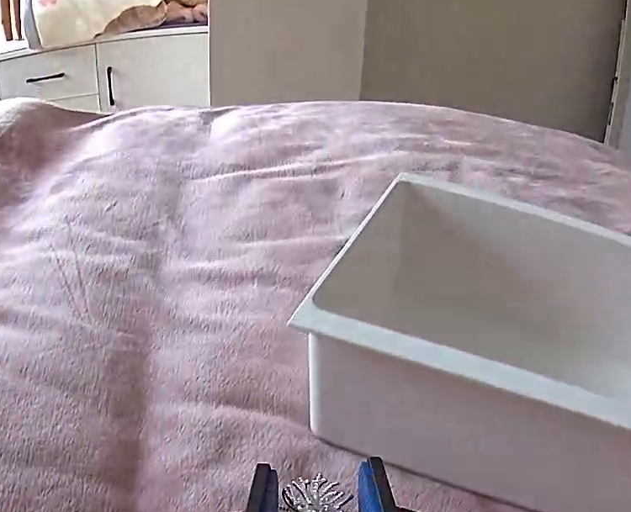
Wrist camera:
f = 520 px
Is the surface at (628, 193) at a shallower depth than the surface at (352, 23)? Yes.
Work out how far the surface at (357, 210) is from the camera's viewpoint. Looks like 50.5 cm.
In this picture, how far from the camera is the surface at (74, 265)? Roughly 37.5 cm.
